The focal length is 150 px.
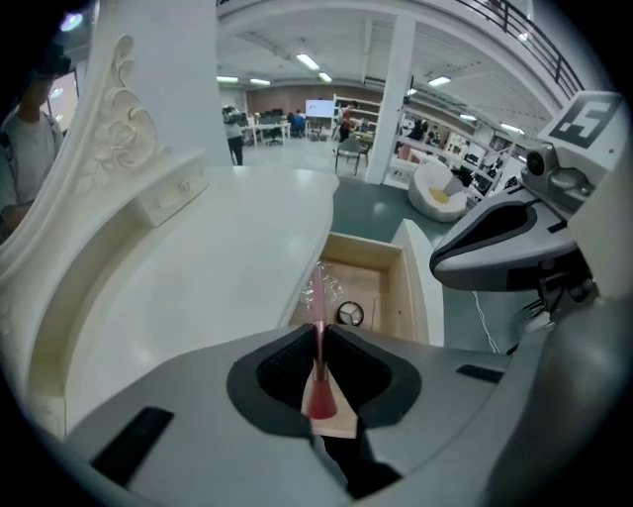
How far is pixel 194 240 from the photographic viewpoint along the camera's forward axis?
7.45 inches

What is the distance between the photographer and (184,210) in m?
0.239

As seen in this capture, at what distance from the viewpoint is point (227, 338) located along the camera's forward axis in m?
0.114

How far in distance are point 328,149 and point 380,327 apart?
4.771 m

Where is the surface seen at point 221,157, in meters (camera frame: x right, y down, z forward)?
(-0.375, -0.365, 0.464)

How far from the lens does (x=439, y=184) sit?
167.0cm

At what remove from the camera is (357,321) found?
0.817 feet

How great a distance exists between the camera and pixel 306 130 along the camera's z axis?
4.240 metres

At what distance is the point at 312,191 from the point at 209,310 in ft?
0.863

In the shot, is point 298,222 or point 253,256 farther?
point 298,222

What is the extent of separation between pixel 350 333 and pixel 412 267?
0.678 ft

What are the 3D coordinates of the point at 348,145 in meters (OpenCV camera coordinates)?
(0.607, -2.079, 2.512)

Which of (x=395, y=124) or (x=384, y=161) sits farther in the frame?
(x=384, y=161)

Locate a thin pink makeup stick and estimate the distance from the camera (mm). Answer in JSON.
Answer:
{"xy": [317, 296], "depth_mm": 131}

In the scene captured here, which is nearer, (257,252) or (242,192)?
(257,252)

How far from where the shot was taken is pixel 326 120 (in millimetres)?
3910

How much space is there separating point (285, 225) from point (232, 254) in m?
0.085

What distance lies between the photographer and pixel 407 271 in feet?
0.803
